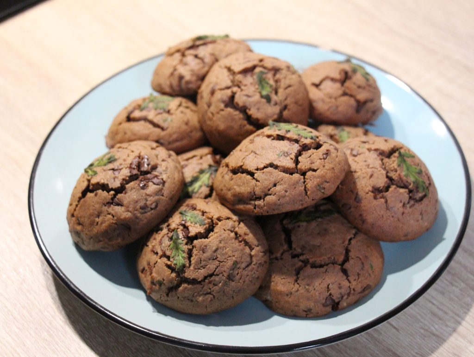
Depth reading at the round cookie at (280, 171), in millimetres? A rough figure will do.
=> I'd estimate 312mm.
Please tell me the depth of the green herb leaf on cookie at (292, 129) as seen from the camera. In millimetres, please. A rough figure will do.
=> Maybe 329mm.
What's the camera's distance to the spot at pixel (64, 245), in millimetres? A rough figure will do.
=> Approximately 341mm.
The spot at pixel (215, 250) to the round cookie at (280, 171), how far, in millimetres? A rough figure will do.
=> Around 50mm, point to point.
